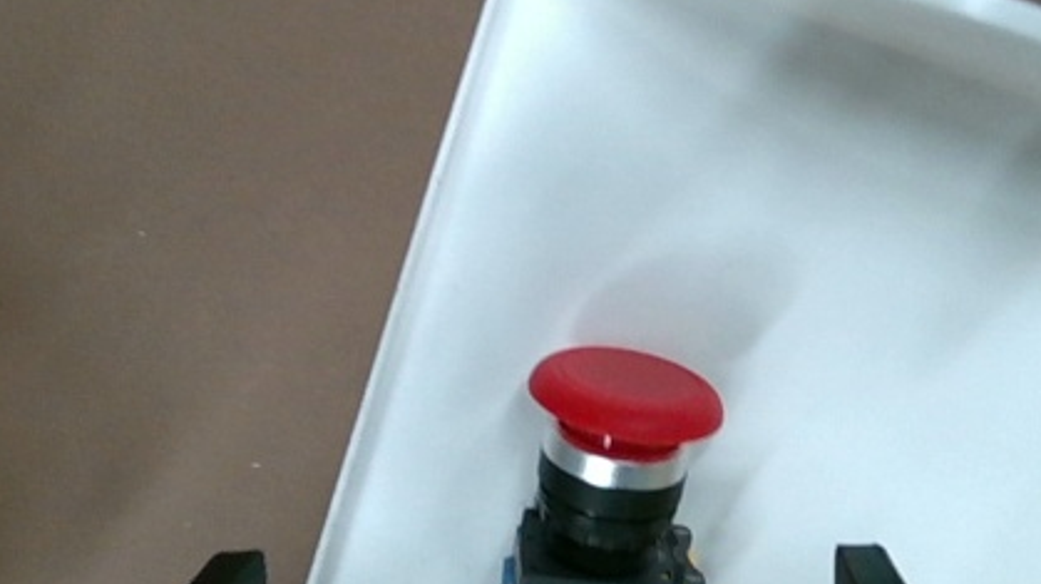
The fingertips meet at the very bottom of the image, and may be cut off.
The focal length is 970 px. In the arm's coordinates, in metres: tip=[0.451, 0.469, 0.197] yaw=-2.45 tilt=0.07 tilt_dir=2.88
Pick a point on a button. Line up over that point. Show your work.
Button: at (597, 557)
Where the gripper would land: (552, 506)
Error right in the image ≈ 0.009 m
Error up in the image ≈ -0.010 m
Image right, in the arm's axes = (cos(yaw), sin(yaw)) = (cos(-2.45), sin(-2.45)) = (-0.770, -0.638)
Image up, in the arm's axes = (-sin(yaw), cos(yaw)) = (0.638, -0.770)
Move = error right × image right + error up × image up = 0.009 × (-0.770, -0.638) + (-0.010) × (0.638, -0.770) = (-0.013, 0.002) m
Goal = tip + move = (0.451, 0.469) + (-0.013, 0.002) = (0.438, 0.471) m
Length of the move = √((-0.013)² + 0.002²) = 0.013 m
Lined up to begin with (within 0.02 m)? 0.013 < 0.02, so yes
